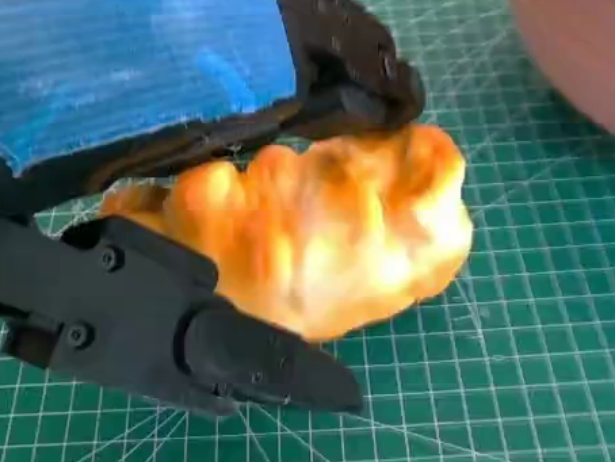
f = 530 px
The estimated depth of point (0, 416) from the camera is 7 in.
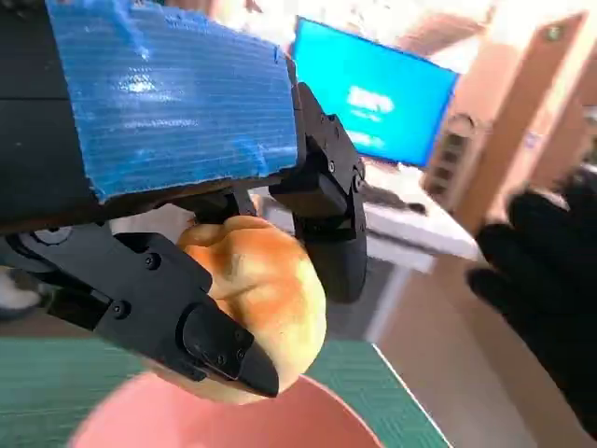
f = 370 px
The estimated depth of the roll at (266, 309) from the camera is 5 in.
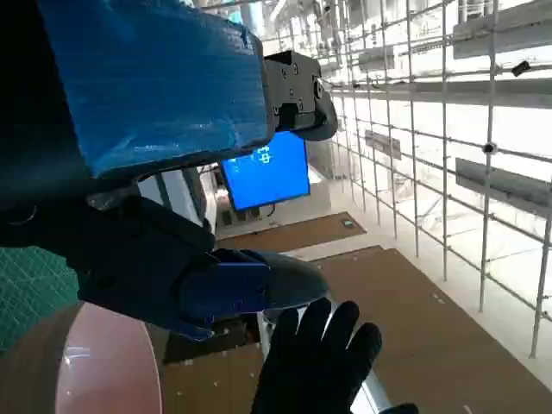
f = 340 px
The estimated depth of point (340, 195) from the camera is 204 in.
